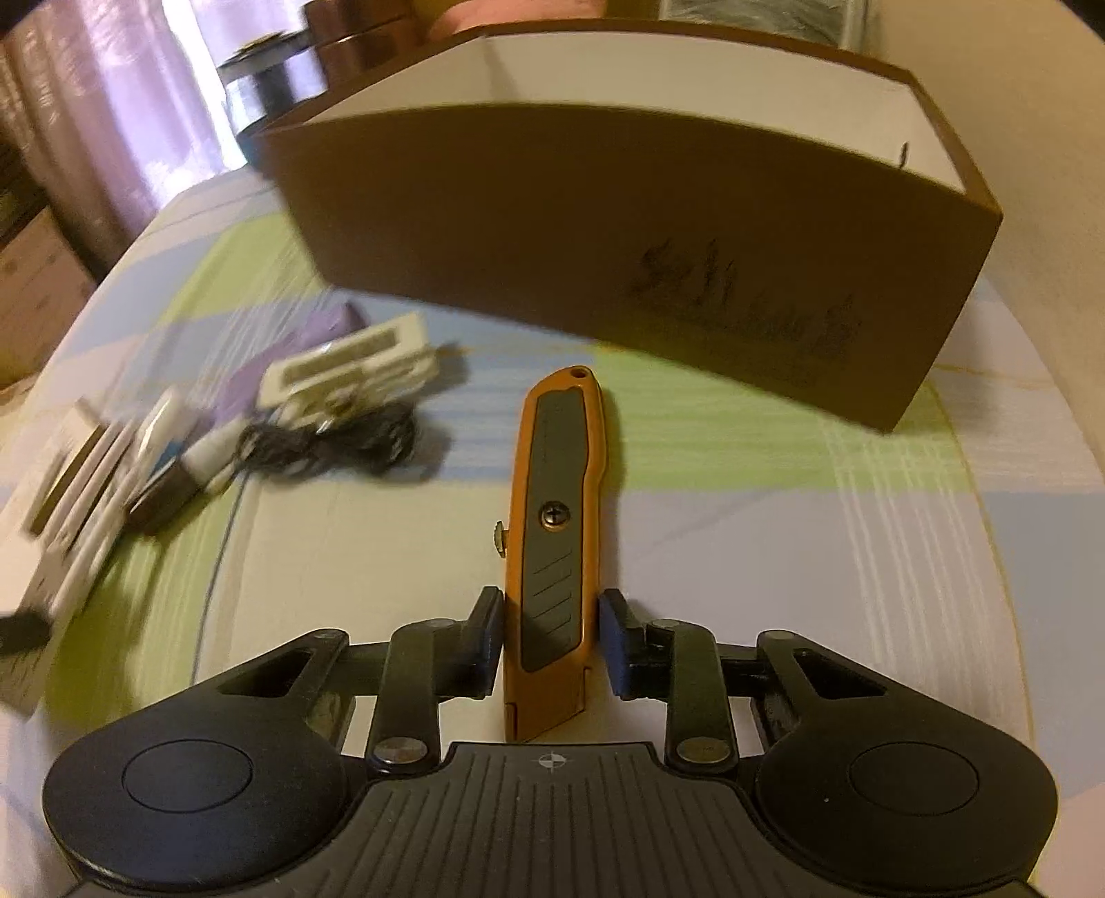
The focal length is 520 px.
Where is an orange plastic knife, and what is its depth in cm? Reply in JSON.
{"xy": [550, 543], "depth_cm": 14.7}
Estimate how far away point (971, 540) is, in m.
0.163
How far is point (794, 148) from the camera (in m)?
0.118
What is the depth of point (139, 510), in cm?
19.9
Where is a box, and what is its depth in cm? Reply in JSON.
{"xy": [765, 210], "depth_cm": 14.1}
